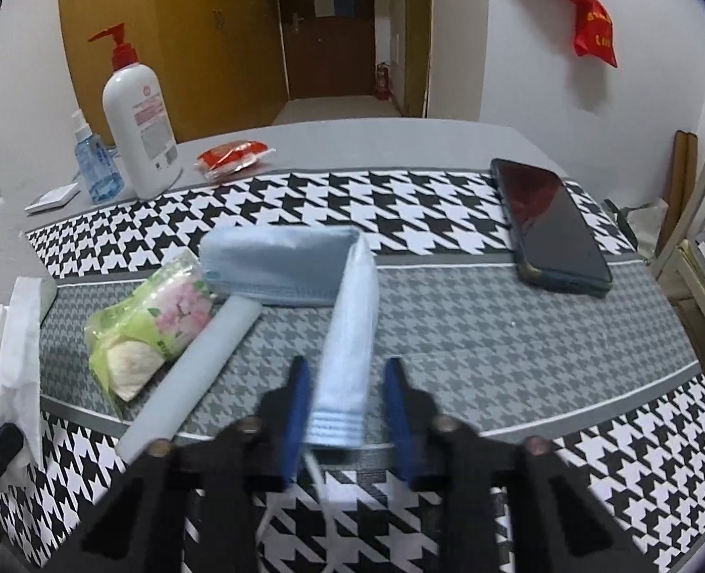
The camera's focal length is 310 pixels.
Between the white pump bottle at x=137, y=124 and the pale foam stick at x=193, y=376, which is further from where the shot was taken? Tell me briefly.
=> The white pump bottle is more distant.
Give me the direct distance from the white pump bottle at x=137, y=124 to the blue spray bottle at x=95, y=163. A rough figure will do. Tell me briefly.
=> 5 inches
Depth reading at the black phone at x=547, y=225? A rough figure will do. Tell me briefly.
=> Roughly 8 inches from the viewpoint.
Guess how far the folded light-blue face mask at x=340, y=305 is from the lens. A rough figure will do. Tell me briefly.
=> Depth: 5 inches.
